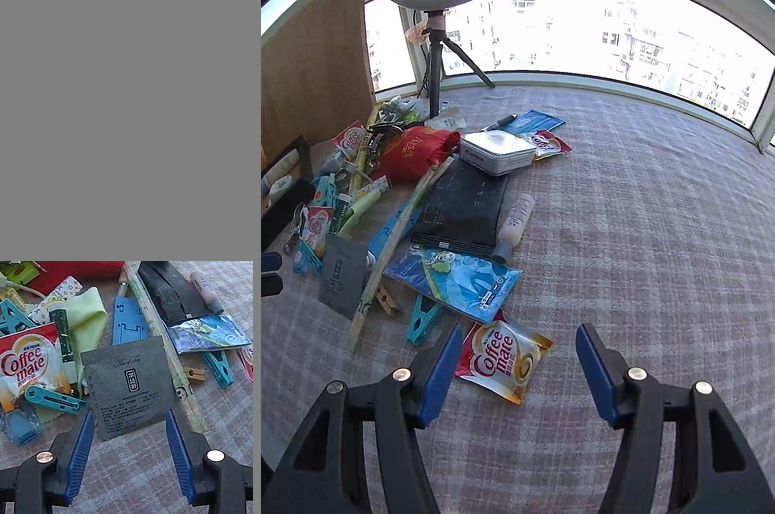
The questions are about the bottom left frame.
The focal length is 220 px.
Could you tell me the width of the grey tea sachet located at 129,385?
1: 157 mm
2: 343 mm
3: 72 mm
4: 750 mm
3: 72 mm
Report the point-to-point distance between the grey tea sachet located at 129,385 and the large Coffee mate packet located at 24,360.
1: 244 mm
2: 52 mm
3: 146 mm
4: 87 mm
4: 87 mm
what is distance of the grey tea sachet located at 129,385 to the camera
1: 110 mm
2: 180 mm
2: 180 mm
